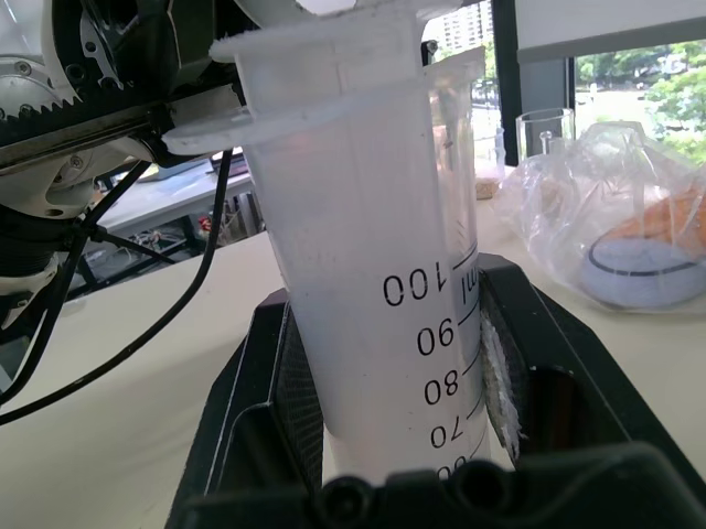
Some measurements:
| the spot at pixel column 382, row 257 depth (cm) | 6.6 |
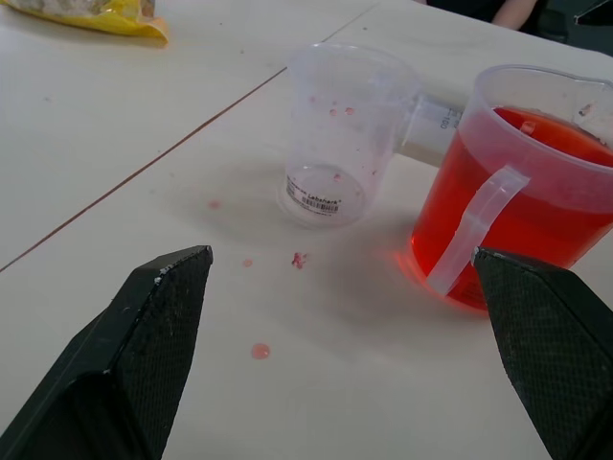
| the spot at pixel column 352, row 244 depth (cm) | 22.9 |
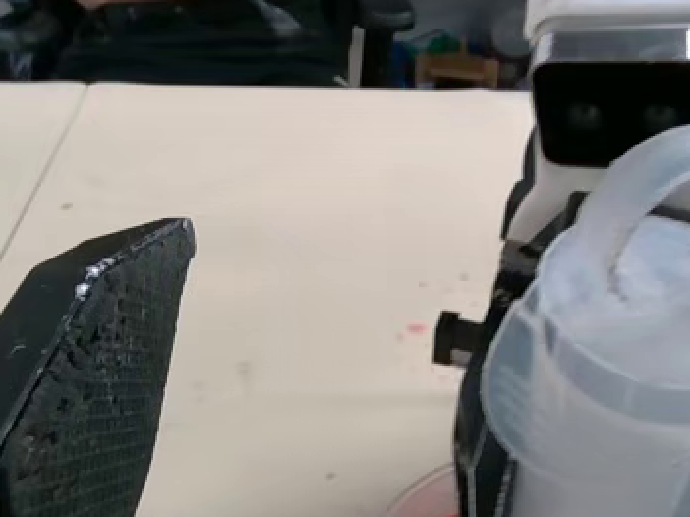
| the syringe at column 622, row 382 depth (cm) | 12.4 |
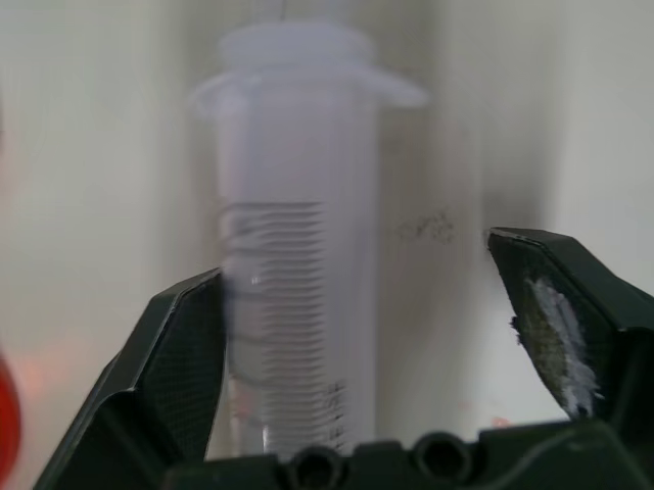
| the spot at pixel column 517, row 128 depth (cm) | 9.6 |
